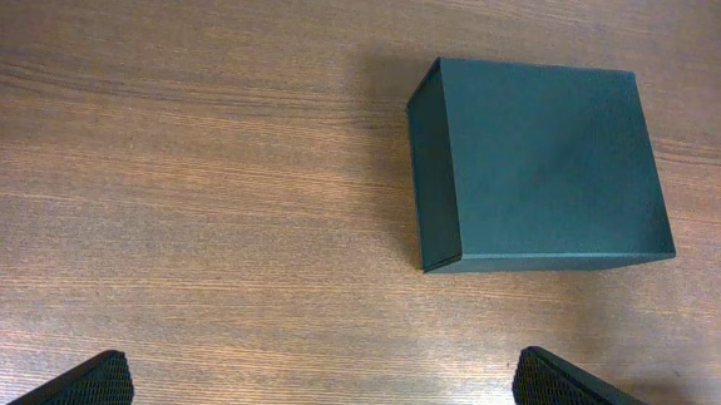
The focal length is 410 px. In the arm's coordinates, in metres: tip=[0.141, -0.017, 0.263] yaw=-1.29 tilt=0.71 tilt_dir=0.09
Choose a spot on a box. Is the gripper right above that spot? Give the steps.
Box: pixel (538, 188)
Spot straight below the gripper: (274, 338)
Offset right in the picture ≈ 0.213 m
Offset up in the picture ≈ 0.125 m
Picture right, in the arm's axes = (cos(yaw), sin(yaw)) = (cos(-1.29), sin(-1.29)) = (0.277, -0.961)
Picture up, in the arm's axes = (-sin(yaw), cos(yaw)) = (0.961, 0.277)
Move = offset right × picture right + offset up × picture up = 0.213 × (0.277, -0.961) + 0.125 × (0.961, 0.277) = (0.179, -0.170) m
New position = tip + move = (0.141, -0.017) + (0.179, -0.170) = (0.320, -0.187) m
Length of the move = √(0.179² + (-0.170)²) = 0.247 m
Lined up (within 0.02 m)? 0.247 ≥ 0.02, so no
